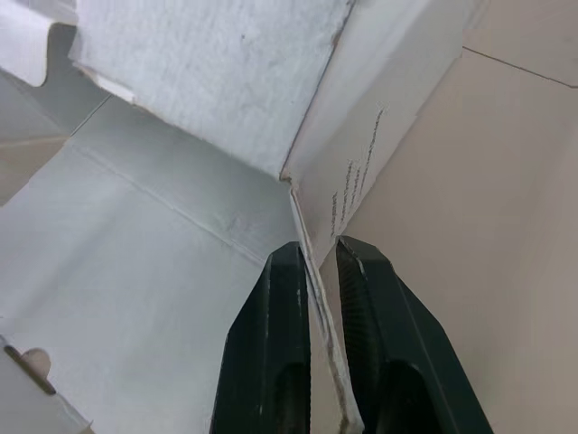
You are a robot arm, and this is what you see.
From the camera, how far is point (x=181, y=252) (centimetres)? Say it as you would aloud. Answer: sixteen centimetres
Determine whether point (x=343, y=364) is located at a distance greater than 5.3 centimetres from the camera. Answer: yes
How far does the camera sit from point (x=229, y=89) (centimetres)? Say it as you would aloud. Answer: six centimetres
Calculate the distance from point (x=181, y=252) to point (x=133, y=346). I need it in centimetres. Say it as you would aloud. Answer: four centimetres
